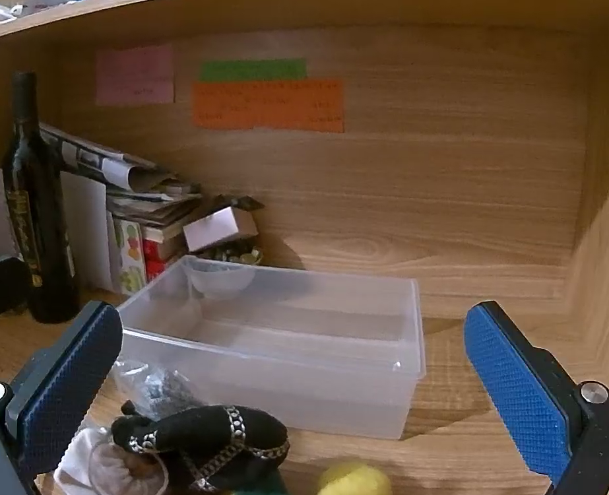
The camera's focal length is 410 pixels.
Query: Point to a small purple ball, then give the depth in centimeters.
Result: I don't see a small purple ball.
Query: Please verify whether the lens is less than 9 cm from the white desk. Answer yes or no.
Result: This image doesn't seem to have a white desk in it.
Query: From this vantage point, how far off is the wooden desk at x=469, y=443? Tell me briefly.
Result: Close to 28.8 cm.
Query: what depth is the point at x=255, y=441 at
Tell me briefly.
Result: Roughly 19.6 cm from the viewpoint.
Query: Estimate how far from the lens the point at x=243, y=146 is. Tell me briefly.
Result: About 52.9 cm from the camera.
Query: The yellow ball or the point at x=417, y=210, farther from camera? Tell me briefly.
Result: the point at x=417, y=210
